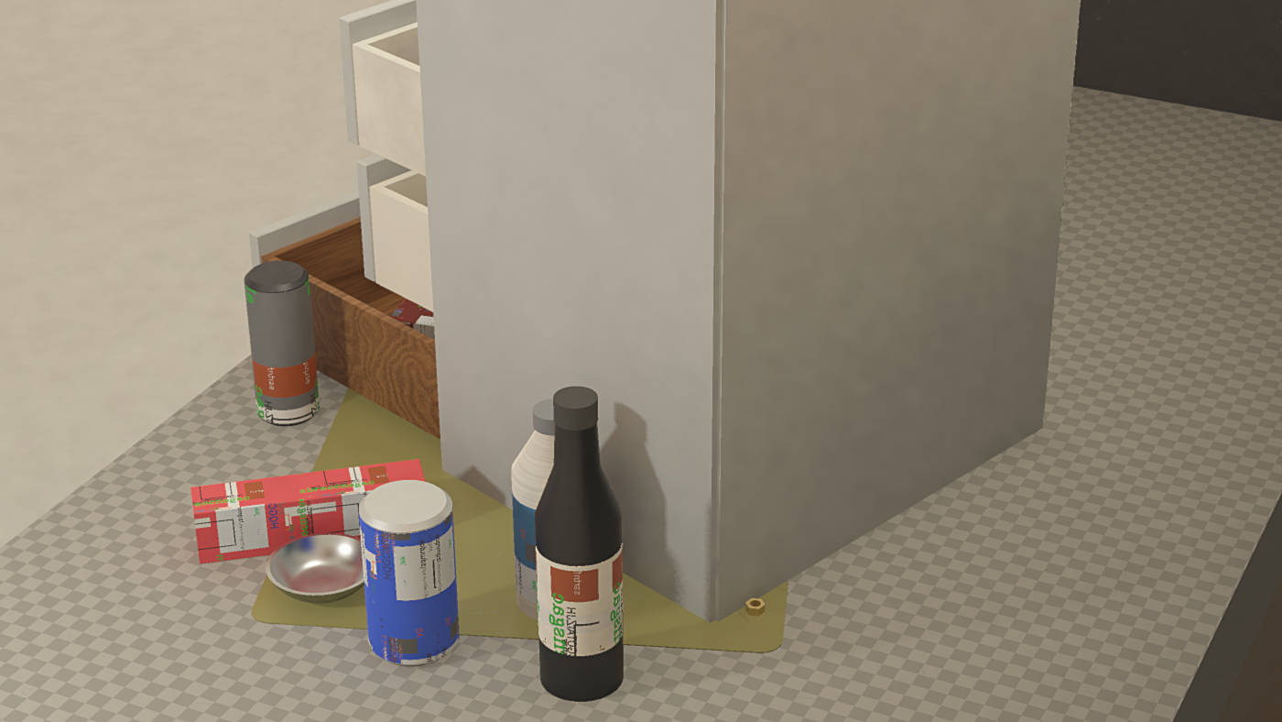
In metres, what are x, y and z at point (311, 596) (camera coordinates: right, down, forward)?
(-0.243, 0.173, 1.765)

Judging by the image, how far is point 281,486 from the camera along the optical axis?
184.8 cm

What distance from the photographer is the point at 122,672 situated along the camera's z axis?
5.644 feet

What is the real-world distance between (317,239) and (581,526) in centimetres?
59.1

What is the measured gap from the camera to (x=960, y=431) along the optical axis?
1.916m

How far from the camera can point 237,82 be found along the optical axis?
4.327 meters

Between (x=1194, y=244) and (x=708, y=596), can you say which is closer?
(x=708, y=596)

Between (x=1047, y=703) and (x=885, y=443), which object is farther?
(x=885, y=443)

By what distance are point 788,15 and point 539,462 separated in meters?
0.371

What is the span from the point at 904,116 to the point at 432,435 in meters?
0.522

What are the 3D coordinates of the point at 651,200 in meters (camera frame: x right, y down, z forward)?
(0.007, -0.111, 1.646)

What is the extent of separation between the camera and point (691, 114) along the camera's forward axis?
158.5 centimetres

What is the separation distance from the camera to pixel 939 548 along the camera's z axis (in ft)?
6.080

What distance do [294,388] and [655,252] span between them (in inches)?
18.22

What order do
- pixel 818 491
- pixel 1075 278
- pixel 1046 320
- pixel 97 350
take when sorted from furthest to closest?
pixel 97 350 → pixel 1075 278 → pixel 1046 320 → pixel 818 491

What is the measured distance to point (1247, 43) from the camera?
100.05 inches

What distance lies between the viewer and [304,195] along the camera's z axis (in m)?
3.910

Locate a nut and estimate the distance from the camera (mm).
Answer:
(755, 607), 1773 mm
